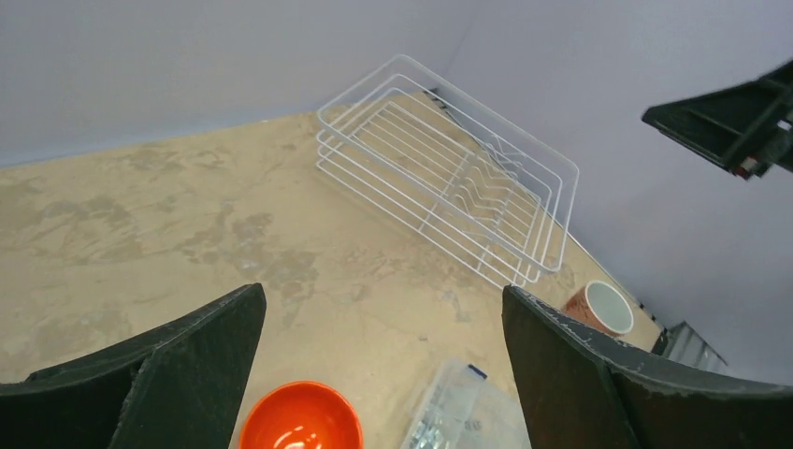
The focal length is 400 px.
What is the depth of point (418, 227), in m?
0.661
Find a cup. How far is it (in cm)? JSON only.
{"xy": [598, 306], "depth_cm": 59.5}
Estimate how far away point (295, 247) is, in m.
0.553
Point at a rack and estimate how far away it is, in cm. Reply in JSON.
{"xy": [420, 149], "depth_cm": 79.9}
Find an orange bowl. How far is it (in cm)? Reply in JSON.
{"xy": [304, 416], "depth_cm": 39.9}
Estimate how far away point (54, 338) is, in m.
0.386
